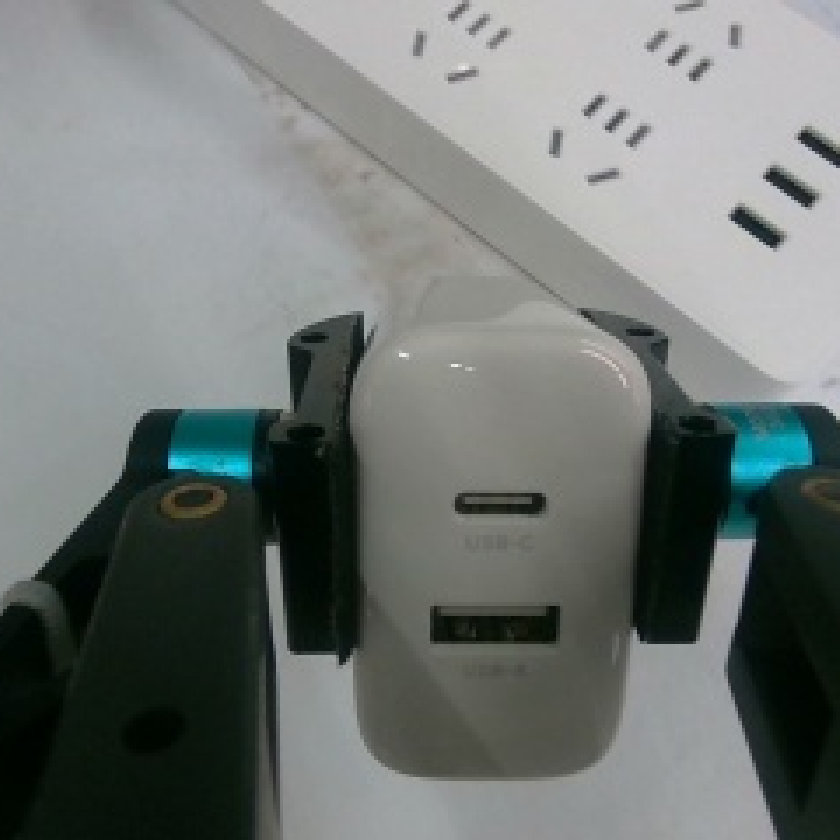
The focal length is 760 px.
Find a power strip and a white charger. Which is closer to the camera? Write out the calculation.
Power strip: pixel (673, 148), depth ≈ 17.5 cm
White charger: pixel (498, 393), depth ≈ 8.4 cm
Compare the depths: 8.4 < 17.5
Answer: white charger
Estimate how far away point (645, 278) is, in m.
0.165
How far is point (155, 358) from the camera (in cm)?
19.0
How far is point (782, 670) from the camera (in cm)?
7.2
